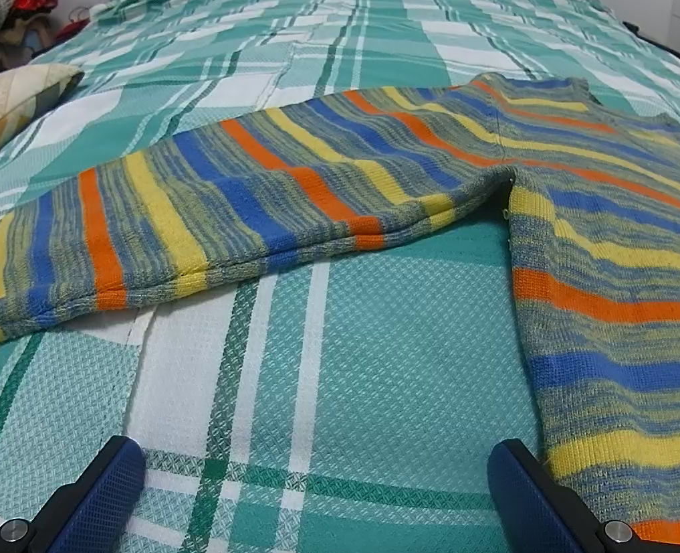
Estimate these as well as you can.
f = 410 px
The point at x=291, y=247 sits 136 millimetres from the camera.
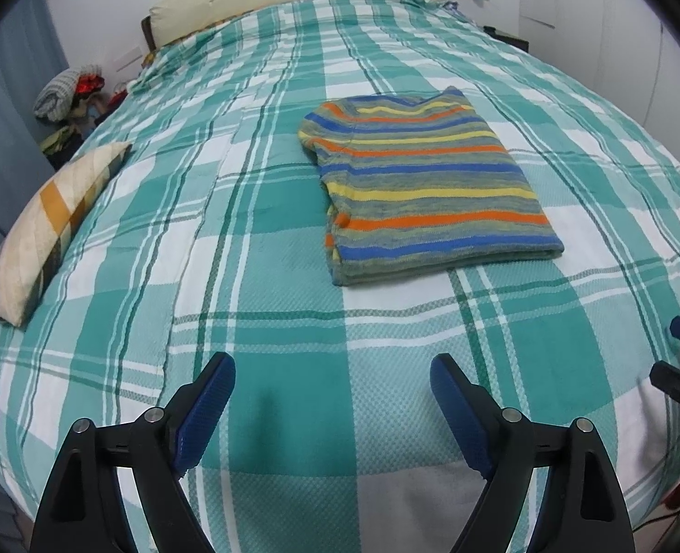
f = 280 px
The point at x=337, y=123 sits 283 millimetres from the camera.
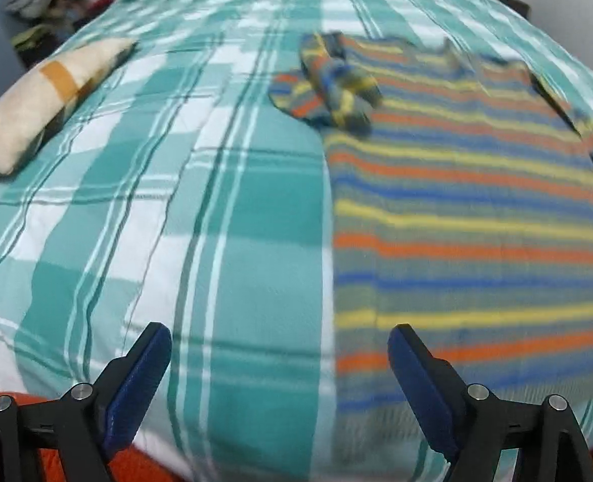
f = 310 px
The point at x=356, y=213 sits 255 millimetres from the camera.
